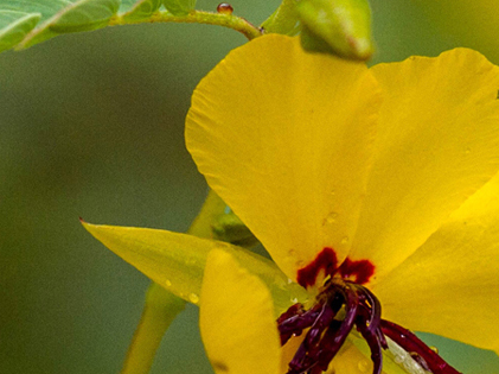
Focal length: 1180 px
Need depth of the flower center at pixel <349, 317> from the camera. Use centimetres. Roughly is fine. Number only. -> 7
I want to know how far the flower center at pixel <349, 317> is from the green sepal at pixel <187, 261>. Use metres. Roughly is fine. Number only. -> 0.01
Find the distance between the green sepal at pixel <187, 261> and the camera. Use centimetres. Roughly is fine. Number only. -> 7
